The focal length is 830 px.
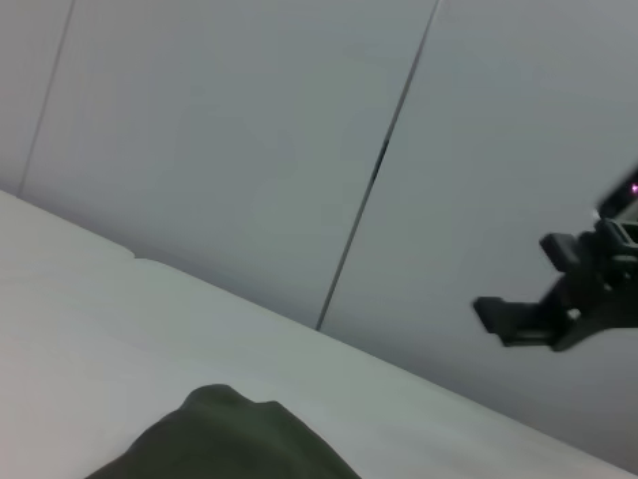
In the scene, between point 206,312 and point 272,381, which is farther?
point 206,312

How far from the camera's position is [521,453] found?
0.717m

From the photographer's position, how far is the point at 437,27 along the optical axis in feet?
2.713

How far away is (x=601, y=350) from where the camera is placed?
2.696 feet

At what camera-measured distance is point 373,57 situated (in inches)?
33.39

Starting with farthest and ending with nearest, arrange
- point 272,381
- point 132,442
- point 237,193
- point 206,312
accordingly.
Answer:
1. point 237,193
2. point 206,312
3. point 272,381
4. point 132,442

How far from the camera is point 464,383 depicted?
2.819 feet

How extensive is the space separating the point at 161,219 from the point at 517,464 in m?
0.466

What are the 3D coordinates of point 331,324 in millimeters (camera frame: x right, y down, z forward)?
(13, 91, 892)

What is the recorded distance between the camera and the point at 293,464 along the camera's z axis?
44.6 centimetres

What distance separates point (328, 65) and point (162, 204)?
0.802 ft

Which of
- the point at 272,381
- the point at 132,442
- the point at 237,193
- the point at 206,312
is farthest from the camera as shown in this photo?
the point at 237,193

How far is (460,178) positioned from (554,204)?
3.60 inches

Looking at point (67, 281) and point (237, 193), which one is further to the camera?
point (237, 193)

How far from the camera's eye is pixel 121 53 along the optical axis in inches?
36.43

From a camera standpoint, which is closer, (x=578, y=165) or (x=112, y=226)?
(x=578, y=165)

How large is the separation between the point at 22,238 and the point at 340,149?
334 millimetres

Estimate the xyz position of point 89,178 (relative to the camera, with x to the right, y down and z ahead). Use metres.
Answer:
(-0.268, -0.071, 0.953)

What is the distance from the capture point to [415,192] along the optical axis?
0.852 meters

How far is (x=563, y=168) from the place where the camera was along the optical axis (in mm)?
811

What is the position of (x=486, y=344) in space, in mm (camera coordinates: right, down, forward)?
(168, 106, 850)

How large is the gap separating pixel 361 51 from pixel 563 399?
0.401 meters

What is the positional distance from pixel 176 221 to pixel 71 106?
18.5 cm
